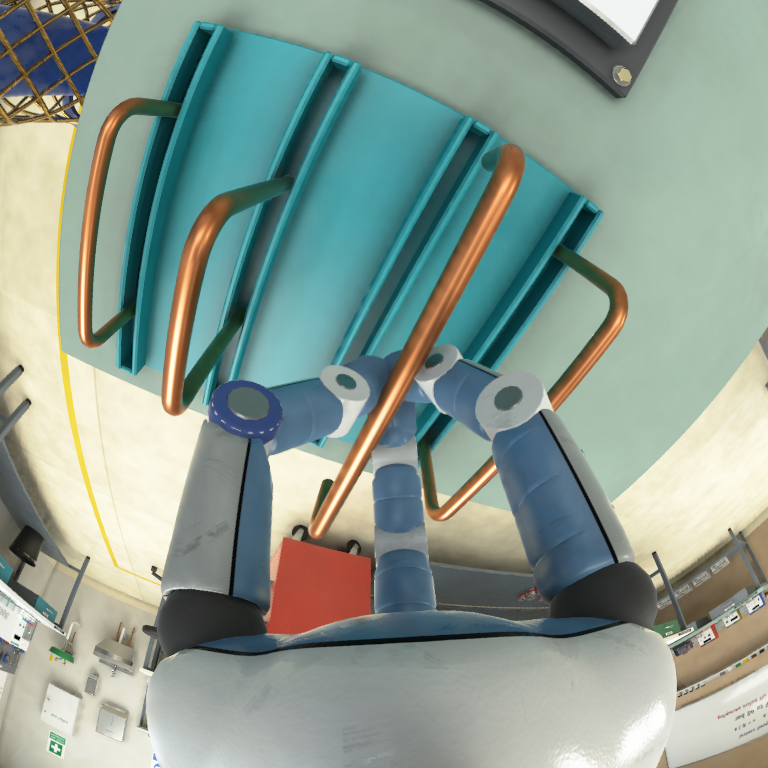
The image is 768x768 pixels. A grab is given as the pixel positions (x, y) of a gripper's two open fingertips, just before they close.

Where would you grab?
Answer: [[175, 249], [270, 273]]

